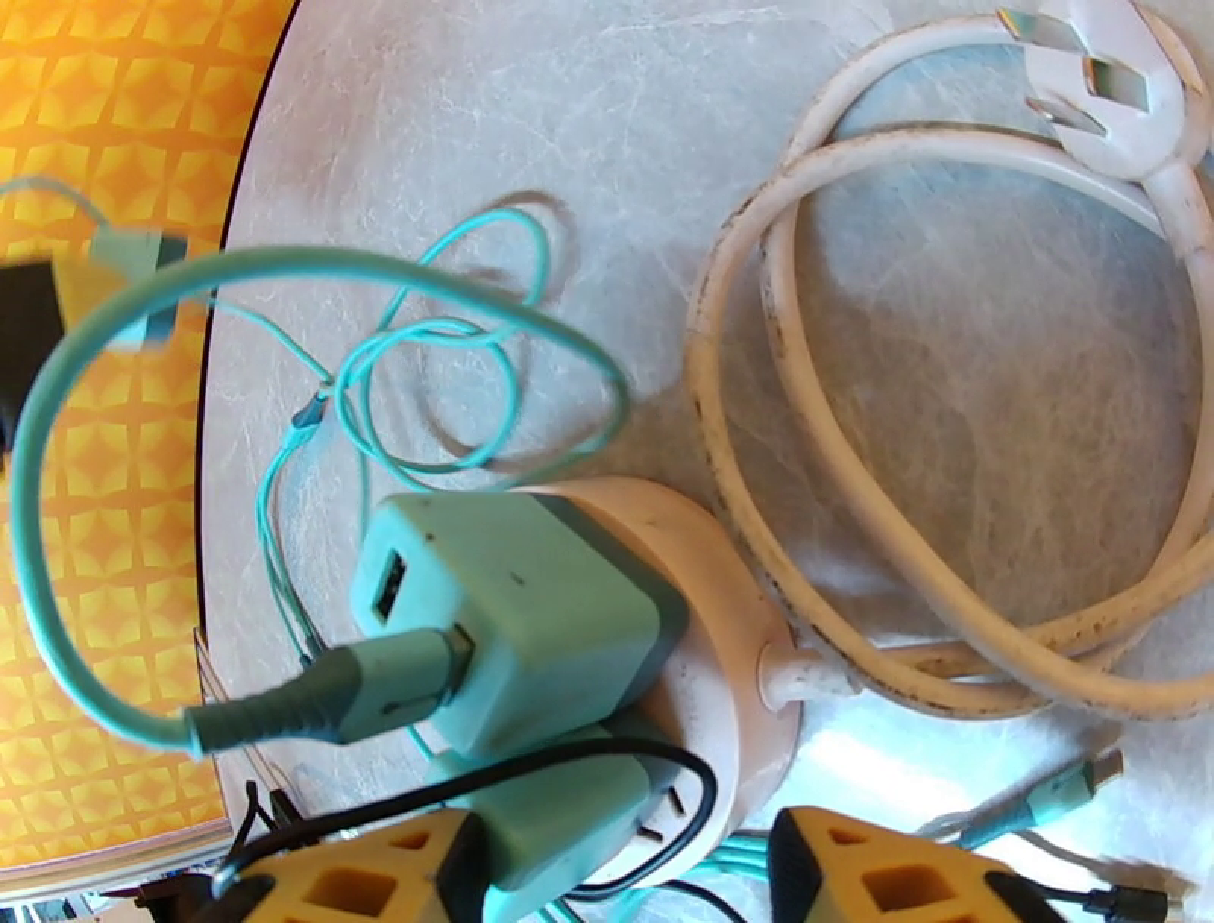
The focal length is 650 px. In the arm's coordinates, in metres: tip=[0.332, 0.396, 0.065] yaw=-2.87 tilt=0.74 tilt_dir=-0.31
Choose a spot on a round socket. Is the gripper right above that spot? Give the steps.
Round socket: pixel (736, 639)
Going straight down, the gripper lands at: (740, 741)
Gap right in the image ≈ -0.004 m
Gap up in the image ≈ 0.019 m
Image right, in the arm's axes = (cos(yaw), sin(yaw)) = (cos(-2.87), sin(-2.87)) = (-0.963, -0.268)
Image up, in the arm's axes = (-sin(yaw), cos(yaw)) = (0.268, -0.963)
Move = gap right × image right + gap up × image up = -0.004 × (-0.963, -0.268) + 0.019 × (0.268, -0.963) = (0.009, -0.017) m
Target = tip + move = (0.332, 0.396) + (0.009, -0.017) = (0.341, 0.379) m
Distance to move = √(0.009² + (-0.017)²) = 0.019 m
Lined up (within 0.02 m)? 0.019 < 0.02, so yes
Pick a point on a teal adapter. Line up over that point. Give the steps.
Teal adapter: pixel (518, 607)
Going straight down, the gripper lands at: (740, 741)
Gap right in the image ≈ -0.018 m
Gap up in the image ≈ 0.033 m
Image right, in the arm's axes = (cos(yaw), sin(yaw)) = (cos(-2.87), sin(-2.87)) = (-0.963, -0.268)
Image up, in the arm's axes = (-sin(yaw), cos(yaw)) = (0.268, -0.963)
Move = gap right × image right + gap up × image up = -0.018 × (-0.963, -0.268) + 0.033 × (0.268, -0.963) = (0.026, -0.027) m
Target = tip + move = (0.332, 0.396) + (0.026, -0.027) = (0.358, 0.369) m
Distance to move = √(0.026² + (-0.027)²) = 0.037 m
Lined up to begin with (within 0.02 m)? 0.037 ≥ 0.02, so no
